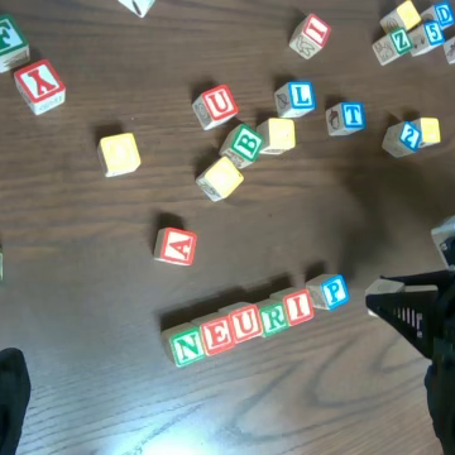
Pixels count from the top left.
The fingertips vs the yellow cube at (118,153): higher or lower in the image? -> Lower.
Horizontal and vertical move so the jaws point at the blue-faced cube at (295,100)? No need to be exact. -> 8 centimeters right, 0 centimeters up.
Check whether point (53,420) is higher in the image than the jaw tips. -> No.
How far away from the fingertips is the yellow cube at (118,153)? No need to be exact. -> 30 centimeters.
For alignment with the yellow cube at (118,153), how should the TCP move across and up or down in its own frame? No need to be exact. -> 9 centimeters left, 3 centimeters down.
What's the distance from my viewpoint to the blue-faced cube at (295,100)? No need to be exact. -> 44 centimeters.
